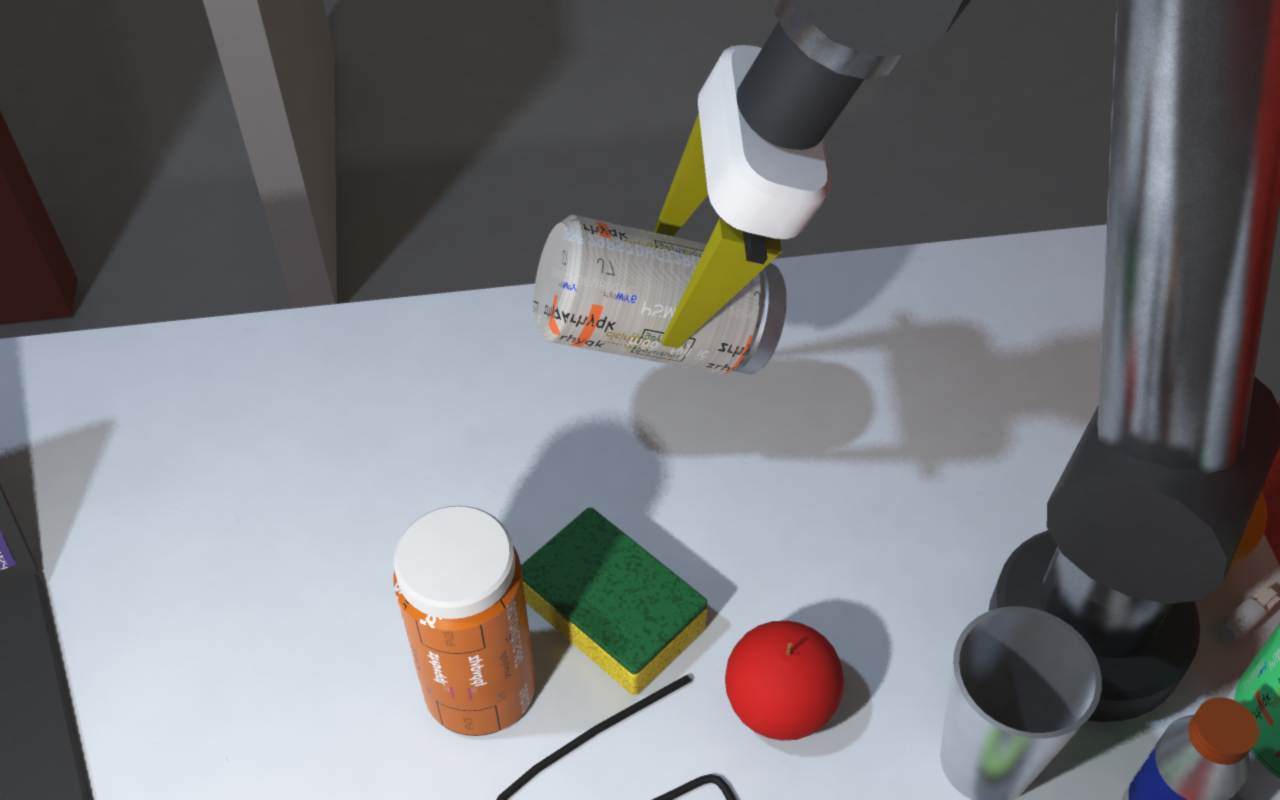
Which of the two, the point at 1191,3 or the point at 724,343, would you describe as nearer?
the point at 1191,3

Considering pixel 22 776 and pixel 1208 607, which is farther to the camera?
pixel 1208 607

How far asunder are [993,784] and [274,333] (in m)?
0.572

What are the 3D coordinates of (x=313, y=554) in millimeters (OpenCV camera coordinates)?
(-206, 97, 890)

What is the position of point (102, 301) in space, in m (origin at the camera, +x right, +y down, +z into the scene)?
(-0.744, -0.136, 1.955)

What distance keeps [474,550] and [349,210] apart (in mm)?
1435

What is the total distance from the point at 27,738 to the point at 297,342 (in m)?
0.323

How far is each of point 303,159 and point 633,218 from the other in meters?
0.502

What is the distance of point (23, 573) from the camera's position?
0.866m

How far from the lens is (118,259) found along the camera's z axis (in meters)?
2.005

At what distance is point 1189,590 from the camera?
698 millimetres

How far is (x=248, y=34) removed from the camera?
1570mm

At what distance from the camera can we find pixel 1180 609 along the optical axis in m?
0.824

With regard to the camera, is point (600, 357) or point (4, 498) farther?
point (600, 357)

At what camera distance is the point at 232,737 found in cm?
81.4

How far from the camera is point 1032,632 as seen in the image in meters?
0.749

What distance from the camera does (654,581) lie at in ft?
2.754

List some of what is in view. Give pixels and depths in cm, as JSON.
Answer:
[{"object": "sponge", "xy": [613, 600], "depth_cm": 83.1}, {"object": "bottle", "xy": [1199, 755], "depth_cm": 70.2}]
